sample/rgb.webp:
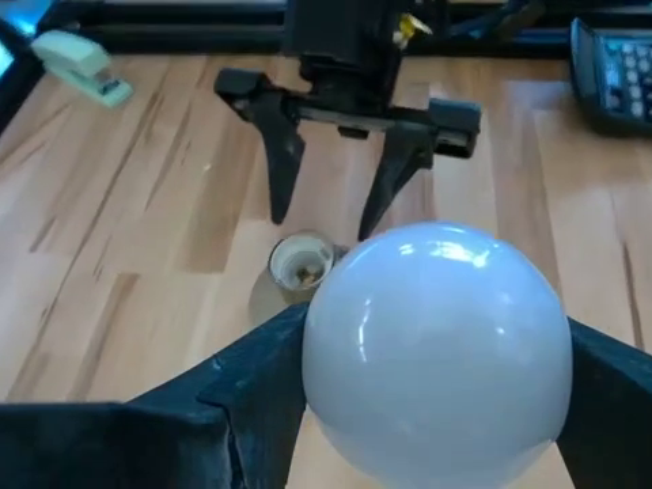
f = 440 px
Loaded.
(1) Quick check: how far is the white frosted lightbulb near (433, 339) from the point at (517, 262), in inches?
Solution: 1.0 inches
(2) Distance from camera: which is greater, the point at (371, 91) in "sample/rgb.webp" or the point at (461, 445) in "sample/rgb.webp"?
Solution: the point at (371, 91) in "sample/rgb.webp"
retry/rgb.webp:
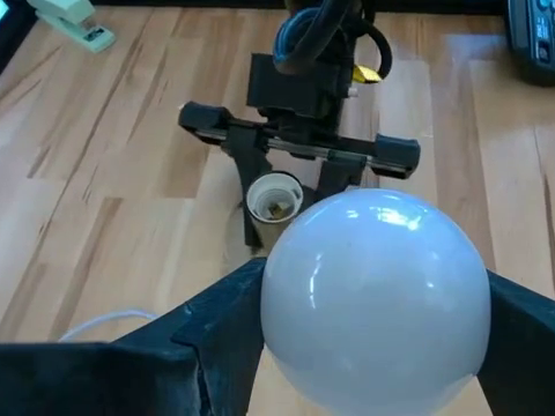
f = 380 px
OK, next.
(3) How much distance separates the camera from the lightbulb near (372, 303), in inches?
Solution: 3.0 inches
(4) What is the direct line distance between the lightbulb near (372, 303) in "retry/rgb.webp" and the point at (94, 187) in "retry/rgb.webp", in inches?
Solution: 14.1 inches
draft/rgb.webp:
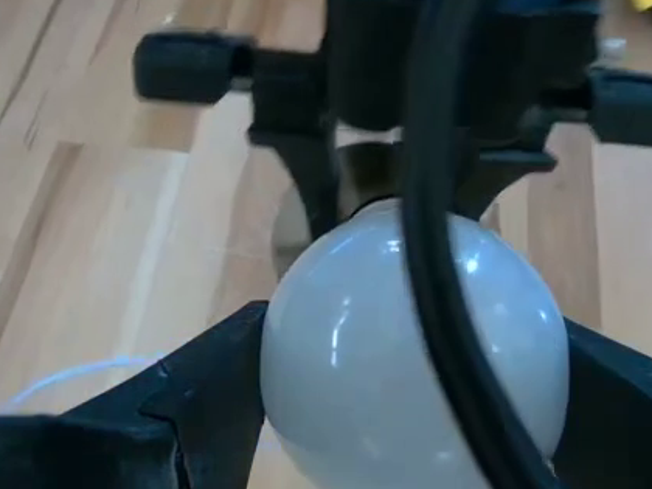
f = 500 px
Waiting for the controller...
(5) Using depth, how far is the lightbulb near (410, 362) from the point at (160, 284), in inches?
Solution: 9.5 inches
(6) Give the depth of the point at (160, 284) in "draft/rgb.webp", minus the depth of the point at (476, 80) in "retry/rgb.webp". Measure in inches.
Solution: -3.5 inches
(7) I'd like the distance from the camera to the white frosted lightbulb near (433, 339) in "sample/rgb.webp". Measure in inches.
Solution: 3.1 inches
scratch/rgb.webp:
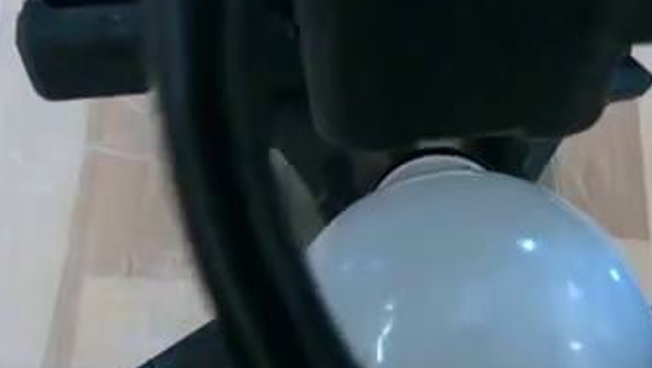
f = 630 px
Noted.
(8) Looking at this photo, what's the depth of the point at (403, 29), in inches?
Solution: 3.0 inches
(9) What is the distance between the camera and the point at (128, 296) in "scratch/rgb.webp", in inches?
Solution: 8.7 inches
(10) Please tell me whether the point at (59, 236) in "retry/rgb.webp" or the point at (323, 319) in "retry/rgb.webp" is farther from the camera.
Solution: the point at (59, 236) in "retry/rgb.webp"
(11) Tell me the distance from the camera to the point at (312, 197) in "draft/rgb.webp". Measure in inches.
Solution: 7.6 inches
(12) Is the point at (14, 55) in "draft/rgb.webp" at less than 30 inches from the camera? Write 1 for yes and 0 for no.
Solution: 1
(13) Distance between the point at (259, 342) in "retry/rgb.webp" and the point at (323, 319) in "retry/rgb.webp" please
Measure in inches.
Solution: 0.9 inches
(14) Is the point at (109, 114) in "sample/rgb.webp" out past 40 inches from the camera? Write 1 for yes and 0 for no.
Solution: 0
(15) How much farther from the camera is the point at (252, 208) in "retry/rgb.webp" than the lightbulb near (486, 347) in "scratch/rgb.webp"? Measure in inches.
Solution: 7.1 inches
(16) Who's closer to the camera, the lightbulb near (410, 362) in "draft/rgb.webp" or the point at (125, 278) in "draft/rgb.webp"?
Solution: the lightbulb near (410, 362) in "draft/rgb.webp"
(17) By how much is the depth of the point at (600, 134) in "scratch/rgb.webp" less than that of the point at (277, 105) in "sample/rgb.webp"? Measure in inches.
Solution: 1.6 inches
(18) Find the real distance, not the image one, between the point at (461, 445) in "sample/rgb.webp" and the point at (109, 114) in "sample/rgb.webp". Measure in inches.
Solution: 19.9 inches
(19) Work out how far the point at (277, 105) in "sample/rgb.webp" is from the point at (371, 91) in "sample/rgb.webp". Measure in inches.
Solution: 2.5 inches
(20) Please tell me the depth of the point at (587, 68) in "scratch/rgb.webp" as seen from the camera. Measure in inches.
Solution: 3.2 inches
